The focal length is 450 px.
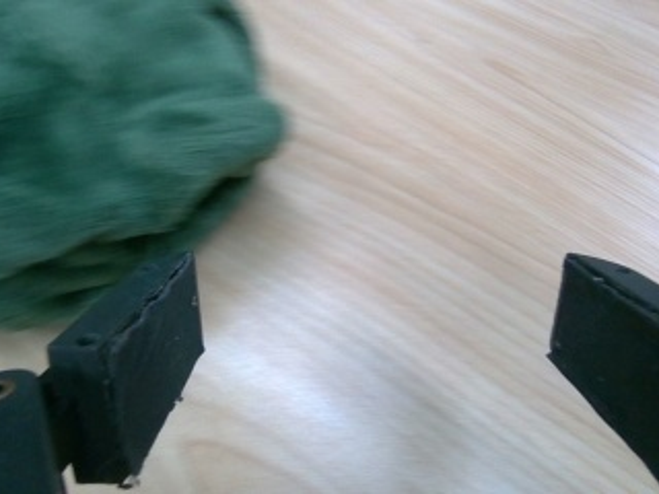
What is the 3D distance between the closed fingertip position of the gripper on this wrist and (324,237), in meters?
0.056

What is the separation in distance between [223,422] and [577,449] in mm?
107

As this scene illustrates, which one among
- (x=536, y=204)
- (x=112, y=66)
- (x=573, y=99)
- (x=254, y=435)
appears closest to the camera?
(x=254, y=435)

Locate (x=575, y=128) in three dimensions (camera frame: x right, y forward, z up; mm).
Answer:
(117, 210, 57)

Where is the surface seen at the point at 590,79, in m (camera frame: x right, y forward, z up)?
(0.137, 0.231, 0.088)

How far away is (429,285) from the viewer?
16.0 centimetres

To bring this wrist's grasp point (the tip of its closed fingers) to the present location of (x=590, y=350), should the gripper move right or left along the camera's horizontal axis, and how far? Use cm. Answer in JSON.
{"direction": "right", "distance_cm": 3.9}

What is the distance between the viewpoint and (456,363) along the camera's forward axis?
0.477 feet

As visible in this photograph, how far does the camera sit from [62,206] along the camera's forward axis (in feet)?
0.427

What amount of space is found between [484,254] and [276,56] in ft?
0.447

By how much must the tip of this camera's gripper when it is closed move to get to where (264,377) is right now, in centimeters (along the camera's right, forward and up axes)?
(-3.1, 2.6, -3.4)

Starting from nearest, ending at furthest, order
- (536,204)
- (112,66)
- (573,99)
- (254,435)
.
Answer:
(254,435) < (112,66) < (536,204) < (573,99)

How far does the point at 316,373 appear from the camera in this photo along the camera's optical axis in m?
0.140

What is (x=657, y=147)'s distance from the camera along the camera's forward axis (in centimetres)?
20.9

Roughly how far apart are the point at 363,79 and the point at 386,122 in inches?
1.16

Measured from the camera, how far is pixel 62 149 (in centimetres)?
14.0

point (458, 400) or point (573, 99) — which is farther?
point (573, 99)

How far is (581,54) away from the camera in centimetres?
24.2

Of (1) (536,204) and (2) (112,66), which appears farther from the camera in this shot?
(1) (536,204)

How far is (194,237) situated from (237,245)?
0.016 m

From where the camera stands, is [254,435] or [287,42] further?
[287,42]

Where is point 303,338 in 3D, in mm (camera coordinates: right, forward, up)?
(-8, 145, -30)

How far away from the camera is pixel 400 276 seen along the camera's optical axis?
0.526 feet

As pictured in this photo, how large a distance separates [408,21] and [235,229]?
16.1 cm

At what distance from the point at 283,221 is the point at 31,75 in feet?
0.305

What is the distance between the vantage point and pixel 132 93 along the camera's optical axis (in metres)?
0.149

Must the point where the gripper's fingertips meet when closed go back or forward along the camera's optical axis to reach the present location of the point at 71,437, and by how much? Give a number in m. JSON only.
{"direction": "back", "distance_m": 0.048}
